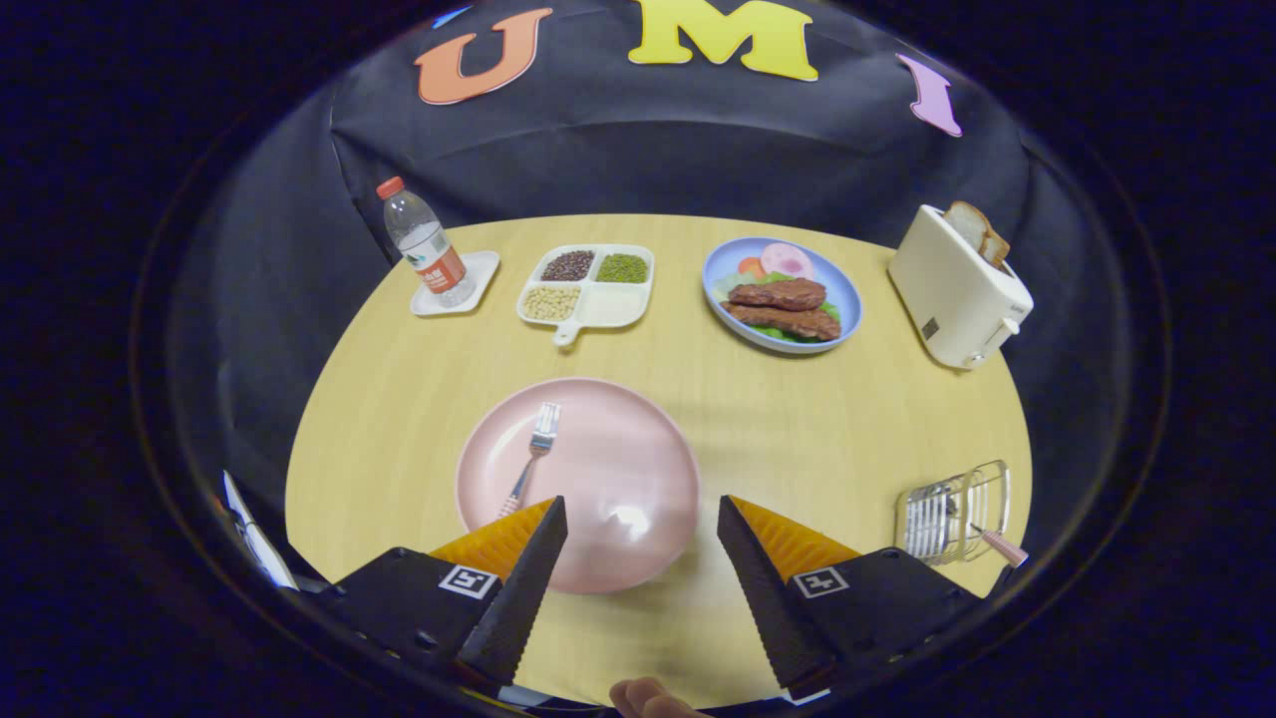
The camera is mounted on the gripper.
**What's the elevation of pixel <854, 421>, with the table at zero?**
0.0 cm

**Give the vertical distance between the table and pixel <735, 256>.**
1.9 cm

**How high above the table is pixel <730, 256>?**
2.1 cm

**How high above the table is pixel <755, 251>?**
2.2 cm

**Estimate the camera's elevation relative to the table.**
27.9 cm

